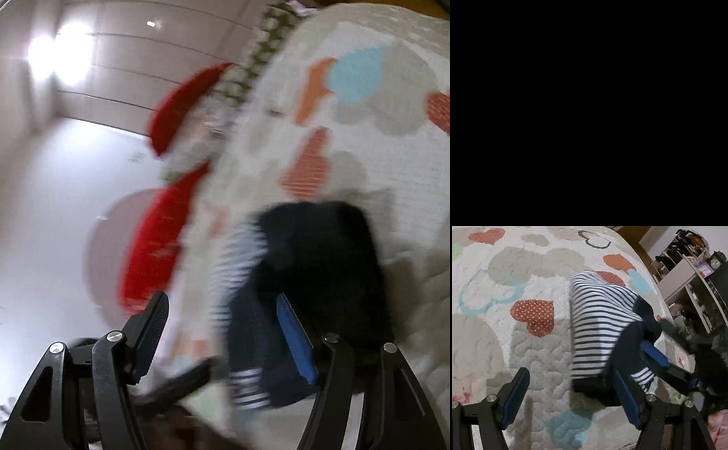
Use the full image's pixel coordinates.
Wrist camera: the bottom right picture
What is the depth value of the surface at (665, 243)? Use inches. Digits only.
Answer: 76.4
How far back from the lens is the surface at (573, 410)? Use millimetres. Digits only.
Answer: 144
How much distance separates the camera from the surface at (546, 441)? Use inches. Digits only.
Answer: 4.6
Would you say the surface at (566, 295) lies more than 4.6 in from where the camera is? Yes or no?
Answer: yes
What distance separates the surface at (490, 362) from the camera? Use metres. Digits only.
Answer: 0.120
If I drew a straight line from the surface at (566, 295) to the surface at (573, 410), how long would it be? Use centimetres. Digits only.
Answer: 16.5
